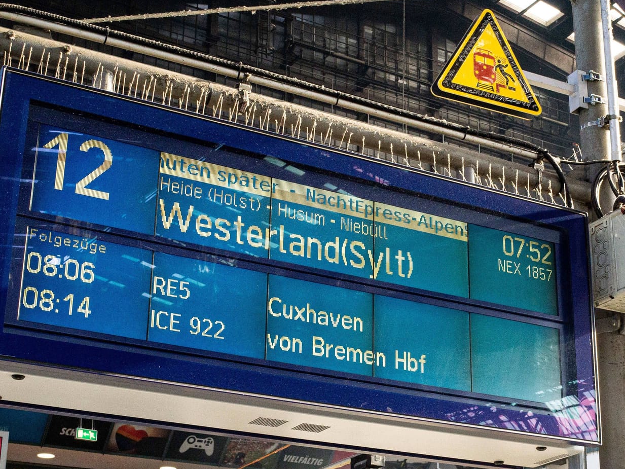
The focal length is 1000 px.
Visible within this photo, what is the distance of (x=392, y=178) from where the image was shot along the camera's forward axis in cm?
630

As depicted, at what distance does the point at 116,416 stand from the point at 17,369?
903mm

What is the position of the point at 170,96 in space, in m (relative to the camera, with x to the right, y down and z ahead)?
(-0.90, -0.88, 6.36)

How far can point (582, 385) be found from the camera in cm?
644

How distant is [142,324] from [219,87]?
2016mm

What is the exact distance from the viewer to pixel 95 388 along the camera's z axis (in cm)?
497

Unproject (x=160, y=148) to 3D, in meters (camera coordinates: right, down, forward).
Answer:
(-0.85, -0.48, 5.54)

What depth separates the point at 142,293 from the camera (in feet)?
16.8

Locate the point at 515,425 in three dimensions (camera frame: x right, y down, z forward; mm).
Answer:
(1218, 1143, 6045)

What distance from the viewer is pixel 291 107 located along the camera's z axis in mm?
6680

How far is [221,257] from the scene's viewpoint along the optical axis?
17.9ft

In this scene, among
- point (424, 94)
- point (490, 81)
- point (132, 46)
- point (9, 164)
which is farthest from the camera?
point (424, 94)

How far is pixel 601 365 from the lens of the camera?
698 cm

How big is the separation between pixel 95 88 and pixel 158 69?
1040 mm

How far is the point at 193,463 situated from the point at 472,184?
36.7ft

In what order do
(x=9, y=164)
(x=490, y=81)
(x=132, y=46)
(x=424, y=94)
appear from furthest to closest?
1. (x=424, y=94)
2. (x=490, y=81)
3. (x=132, y=46)
4. (x=9, y=164)

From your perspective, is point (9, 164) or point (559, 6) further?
point (559, 6)

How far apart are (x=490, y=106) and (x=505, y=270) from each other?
4.63ft

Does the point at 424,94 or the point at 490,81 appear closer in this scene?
the point at 490,81

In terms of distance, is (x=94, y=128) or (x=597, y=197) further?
(x=597, y=197)

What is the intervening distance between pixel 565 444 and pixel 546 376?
0.43m

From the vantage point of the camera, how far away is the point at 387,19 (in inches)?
888

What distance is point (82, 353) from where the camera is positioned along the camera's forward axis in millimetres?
4837
